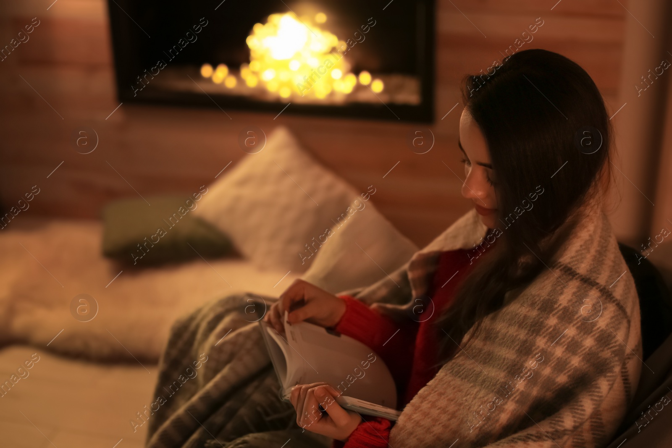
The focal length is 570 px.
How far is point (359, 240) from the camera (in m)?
1.292
